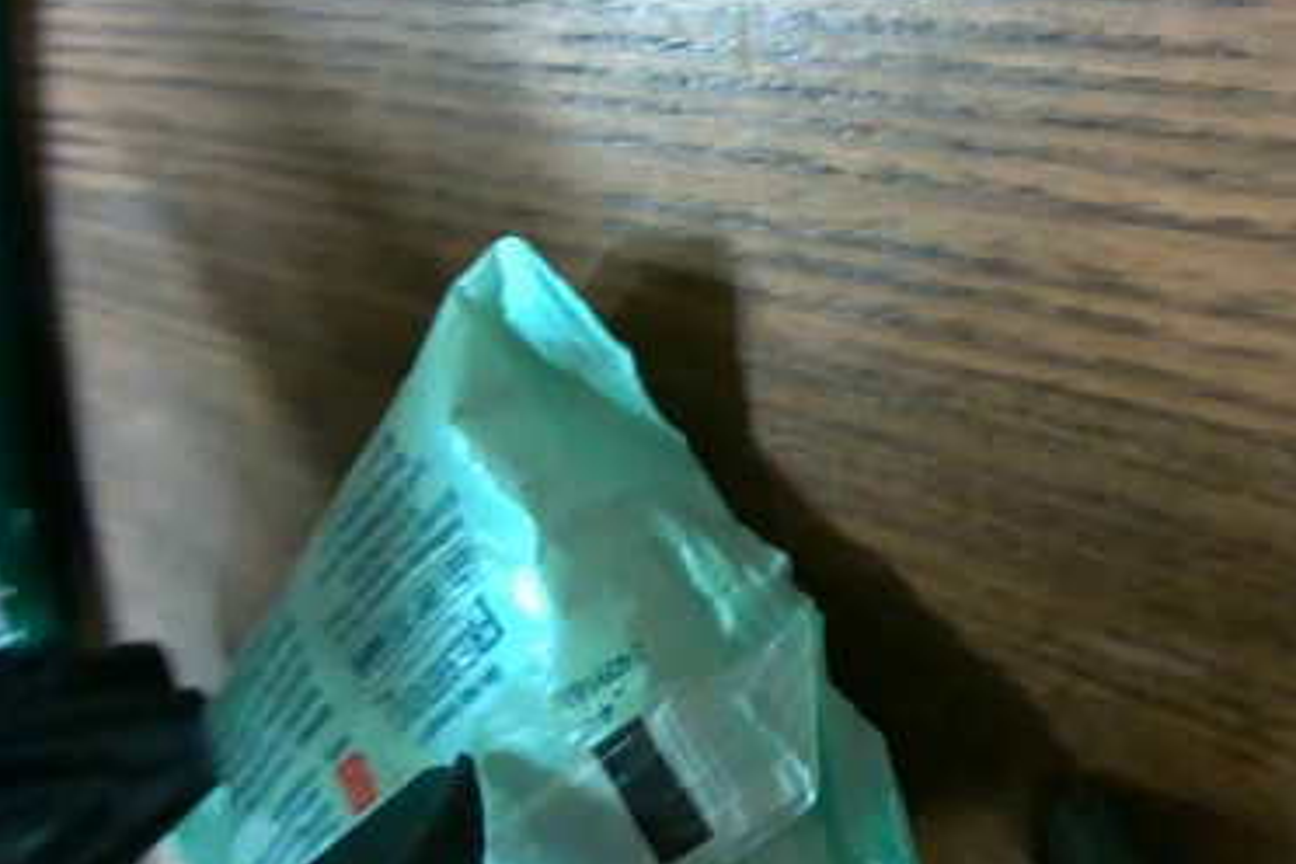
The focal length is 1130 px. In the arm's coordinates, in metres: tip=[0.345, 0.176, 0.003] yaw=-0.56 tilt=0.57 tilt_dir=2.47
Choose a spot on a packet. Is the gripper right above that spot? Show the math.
Packet: pixel (541, 618)
Going straight down, the gripper lands at: (756, 823)
Offset right in the picture ~ -0.015 m
Offset up in the picture ~ 0.019 m
Picture right, in the arm's axes = (cos(yaw), sin(yaw)) = (cos(-0.56), sin(-0.56)) = (0.847, -0.531)
Picture up, in the arm's axes = (-sin(yaw), cos(yaw)) = (0.531, 0.847)
Move = offset right * picture right + offset up * picture up = -0.015 * (0.847, -0.531) + 0.019 * (0.531, 0.847) = (-0.003, 0.024) m
Target = tip + move = (0.345, 0.176) + (-0.003, 0.024) = (0.342, 0.200) m
Length of the move = sqrt((-0.003)**2 + 0.024**2) = 0.024 m
Lined up (within 0.02 m)? 0.024 >= 0.02, so no
